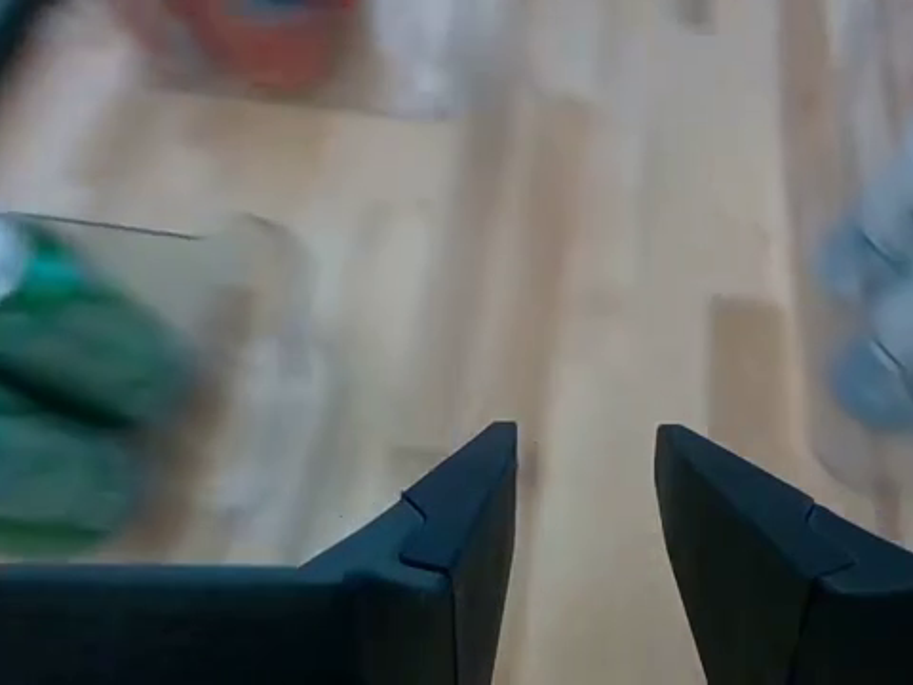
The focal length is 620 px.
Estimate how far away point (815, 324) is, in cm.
37.2
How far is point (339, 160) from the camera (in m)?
0.410
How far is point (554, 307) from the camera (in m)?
0.372
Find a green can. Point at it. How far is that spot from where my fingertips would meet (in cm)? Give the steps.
Where the fingertips would meet: pixel (588, 456), depth ≈ 11.0 cm
Green can: pixel (23, 316), depth ≈ 23.2 cm
Forward = object depth − fingertip depth = 23.2 − 11.0 = 12.2 cm
Right of the fingertips ≈ -20.3 cm
Down from the fingertips ≈ -3.1 cm
Distance = √(forward² + right² + down²) = √(12.2² + (-20.3)² + (-3.1)²) = 23.9 cm
